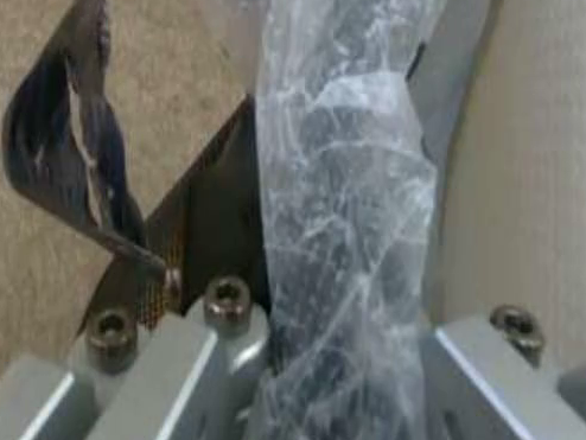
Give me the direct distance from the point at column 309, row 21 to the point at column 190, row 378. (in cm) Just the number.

6

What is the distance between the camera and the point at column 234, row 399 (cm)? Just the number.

10

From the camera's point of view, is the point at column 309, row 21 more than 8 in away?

no

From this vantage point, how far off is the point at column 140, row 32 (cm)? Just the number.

54

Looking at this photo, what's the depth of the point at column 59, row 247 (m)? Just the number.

0.41

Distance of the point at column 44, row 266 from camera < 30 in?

yes

